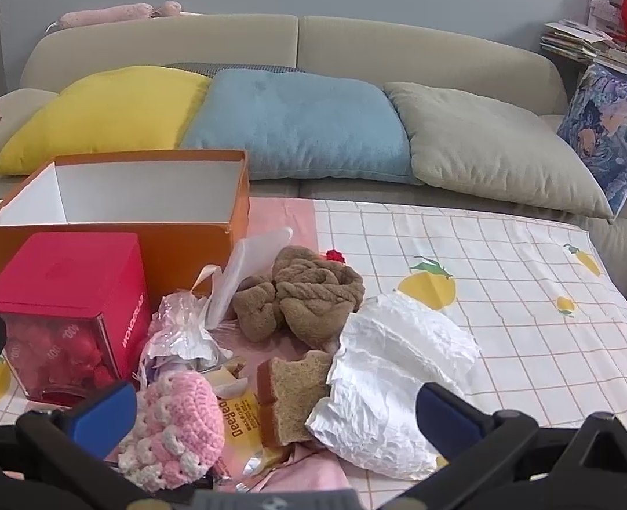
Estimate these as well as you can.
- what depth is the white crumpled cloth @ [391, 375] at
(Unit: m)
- Approximately 0.330 m.
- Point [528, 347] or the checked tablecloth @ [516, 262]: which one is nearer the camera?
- That would be point [528, 347].
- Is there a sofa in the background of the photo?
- Yes, there is.
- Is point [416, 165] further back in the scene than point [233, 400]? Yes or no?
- Yes.
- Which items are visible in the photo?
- The photo shows a sofa with cushions, an open orange box, a red box, a brown knotted cloth, a crumpled white item, a pink knitted item, a bread-like slice and a yellow packet on a checked tablecloth.
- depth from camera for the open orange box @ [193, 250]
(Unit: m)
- Roughly 0.400 m from the viewpoint.
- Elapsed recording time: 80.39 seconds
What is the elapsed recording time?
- The elapsed recording time is 80.39 seconds.
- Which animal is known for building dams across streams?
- The beaver
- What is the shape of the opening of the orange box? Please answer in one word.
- Rectangular
